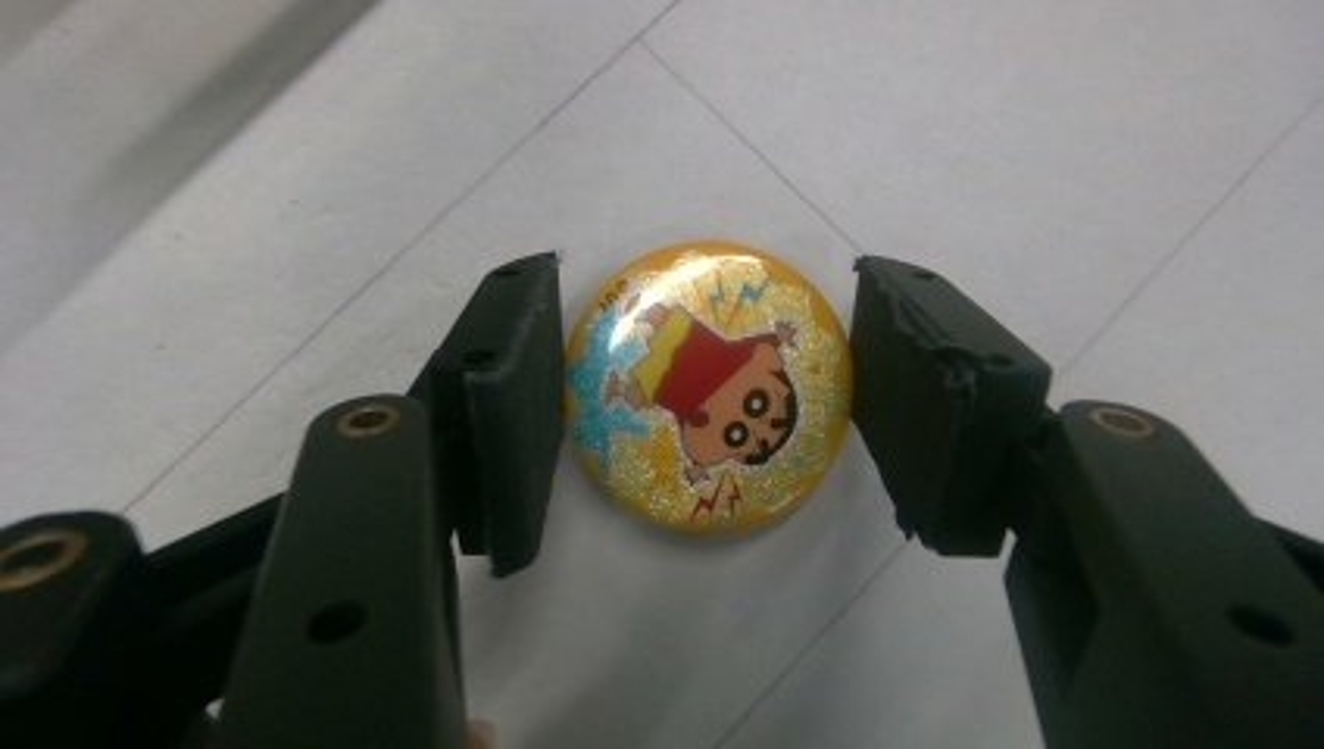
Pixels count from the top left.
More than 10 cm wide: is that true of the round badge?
no

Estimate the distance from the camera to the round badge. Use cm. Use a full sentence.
Seen from the camera, the round badge lies at a depth of 9.5 cm.

